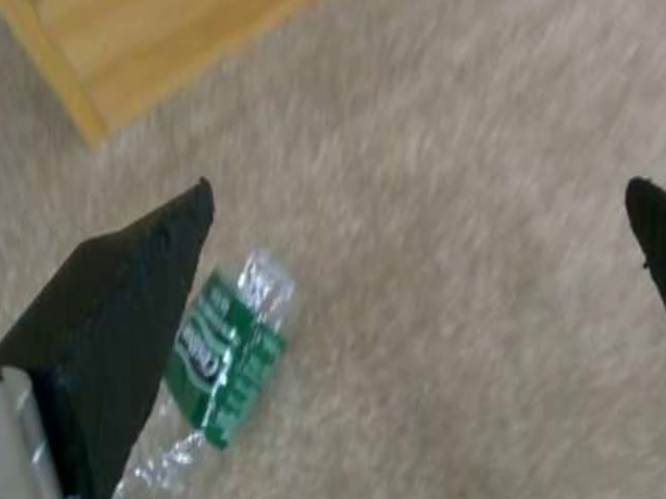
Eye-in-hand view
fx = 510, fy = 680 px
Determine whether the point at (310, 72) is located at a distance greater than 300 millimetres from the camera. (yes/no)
yes
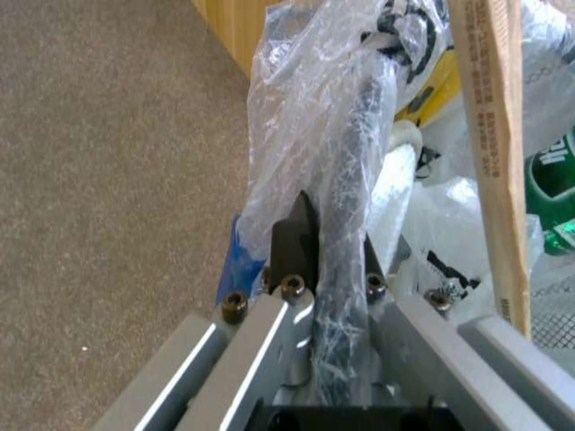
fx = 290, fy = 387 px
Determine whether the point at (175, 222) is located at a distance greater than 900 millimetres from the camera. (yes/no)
no
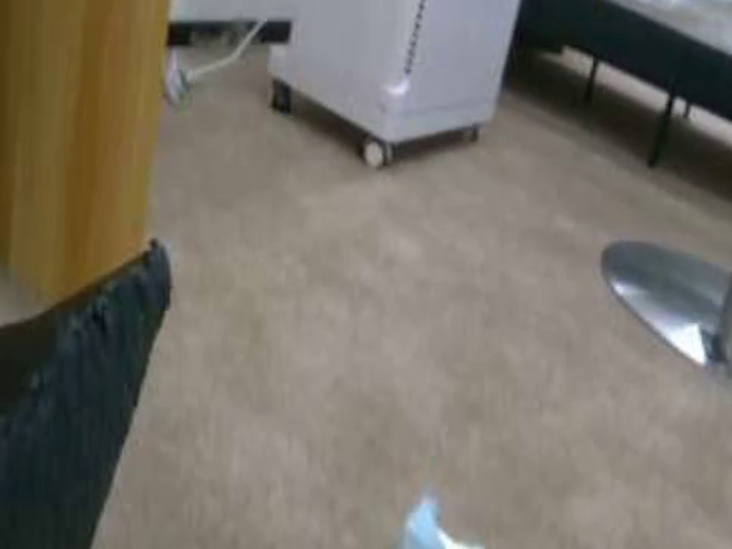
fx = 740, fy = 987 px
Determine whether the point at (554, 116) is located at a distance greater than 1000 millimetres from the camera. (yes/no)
yes
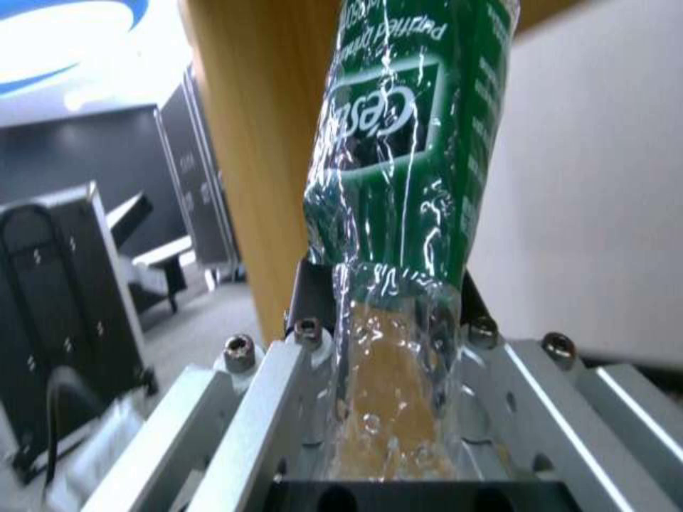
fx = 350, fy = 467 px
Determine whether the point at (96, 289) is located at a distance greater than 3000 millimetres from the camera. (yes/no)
no
